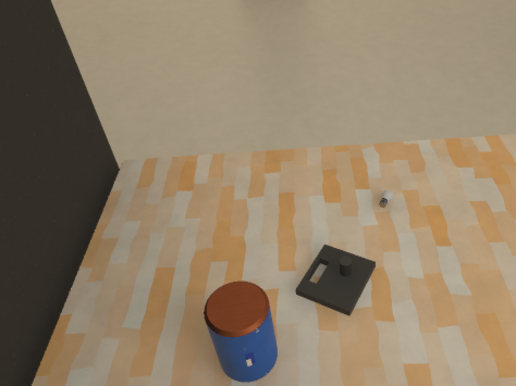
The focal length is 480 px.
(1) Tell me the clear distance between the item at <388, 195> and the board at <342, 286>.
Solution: 0.12 metres
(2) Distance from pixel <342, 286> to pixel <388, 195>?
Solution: 0.20 metres
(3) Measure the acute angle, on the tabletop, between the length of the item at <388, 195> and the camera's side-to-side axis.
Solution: 59 deg
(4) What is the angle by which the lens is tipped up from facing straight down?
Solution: 49 deg
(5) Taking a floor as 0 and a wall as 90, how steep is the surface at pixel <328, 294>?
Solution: 0 deg
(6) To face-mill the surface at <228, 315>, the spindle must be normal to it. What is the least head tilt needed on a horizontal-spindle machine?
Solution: 90 deg
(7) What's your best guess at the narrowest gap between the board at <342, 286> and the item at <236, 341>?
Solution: 0.07 metres
